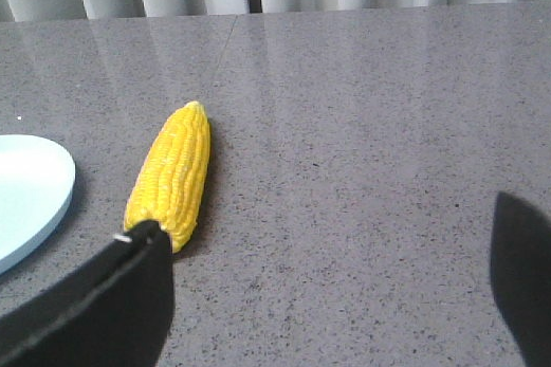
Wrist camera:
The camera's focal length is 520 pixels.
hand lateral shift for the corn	left: 4.6 inches
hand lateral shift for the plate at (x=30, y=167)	left: 10.5 inches
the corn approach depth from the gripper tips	9.0 inches
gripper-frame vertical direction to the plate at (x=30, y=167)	down
